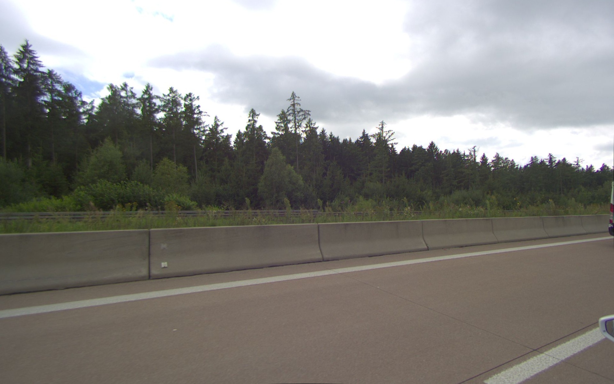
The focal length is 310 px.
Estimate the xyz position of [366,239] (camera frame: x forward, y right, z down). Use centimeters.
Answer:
(799, 145, 111)

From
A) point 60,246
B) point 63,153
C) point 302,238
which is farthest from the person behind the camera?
point 63,153

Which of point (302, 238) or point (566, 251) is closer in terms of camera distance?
point (302, 238)

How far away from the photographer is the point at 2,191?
2933 cm

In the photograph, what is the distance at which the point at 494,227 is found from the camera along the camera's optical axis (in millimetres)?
11014

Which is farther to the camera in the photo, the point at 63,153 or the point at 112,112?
the point at 63,153

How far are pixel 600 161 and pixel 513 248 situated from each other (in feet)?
10.9

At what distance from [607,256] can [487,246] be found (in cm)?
274

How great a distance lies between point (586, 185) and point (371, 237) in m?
6.63

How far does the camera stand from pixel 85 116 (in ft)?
241

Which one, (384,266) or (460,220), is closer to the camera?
(384,266)

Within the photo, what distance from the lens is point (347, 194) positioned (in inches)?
2051

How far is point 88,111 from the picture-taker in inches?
2864

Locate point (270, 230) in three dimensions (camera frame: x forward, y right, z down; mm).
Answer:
(6741, -834, 744)

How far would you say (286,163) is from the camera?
45404 millimetres

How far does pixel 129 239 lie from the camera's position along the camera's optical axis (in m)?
5.40

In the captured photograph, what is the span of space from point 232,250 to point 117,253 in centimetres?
197

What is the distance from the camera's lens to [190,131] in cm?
7291

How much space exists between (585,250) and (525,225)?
9.37ft

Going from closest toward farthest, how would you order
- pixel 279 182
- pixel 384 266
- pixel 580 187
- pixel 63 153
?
1. pixel 384 266
2. pixel 580 187
3. pixel 279 182
4. pixel 63 153

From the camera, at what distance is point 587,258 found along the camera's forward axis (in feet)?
26.0

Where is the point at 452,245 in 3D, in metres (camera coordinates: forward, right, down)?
(9.33, 4.23, 1.47)

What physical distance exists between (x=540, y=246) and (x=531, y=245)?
30 centimetres
